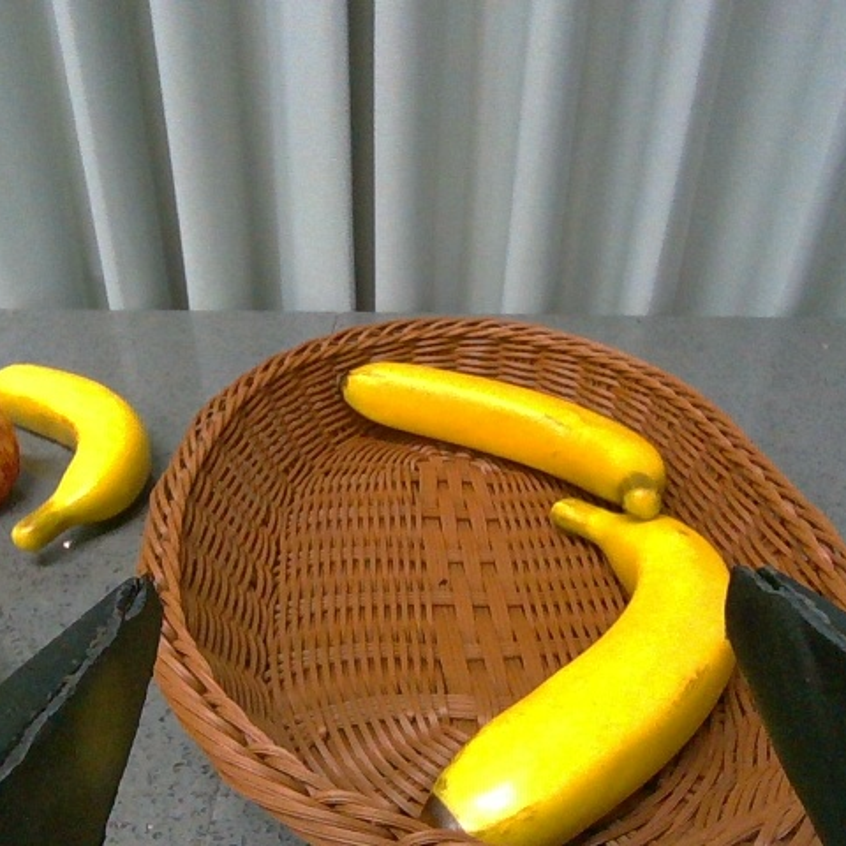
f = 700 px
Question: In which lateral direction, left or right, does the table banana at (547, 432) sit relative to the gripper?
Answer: right

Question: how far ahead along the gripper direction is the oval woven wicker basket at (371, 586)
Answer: approx. 160 mm

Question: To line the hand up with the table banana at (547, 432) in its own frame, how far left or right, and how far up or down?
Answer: right: 84 mm, down: 111 mm

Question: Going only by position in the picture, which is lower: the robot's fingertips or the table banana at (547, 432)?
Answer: the robot's fingertips

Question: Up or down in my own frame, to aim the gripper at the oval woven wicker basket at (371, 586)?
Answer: down

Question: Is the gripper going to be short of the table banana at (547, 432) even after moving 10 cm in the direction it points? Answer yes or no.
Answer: yes

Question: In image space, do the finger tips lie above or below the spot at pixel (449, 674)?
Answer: above

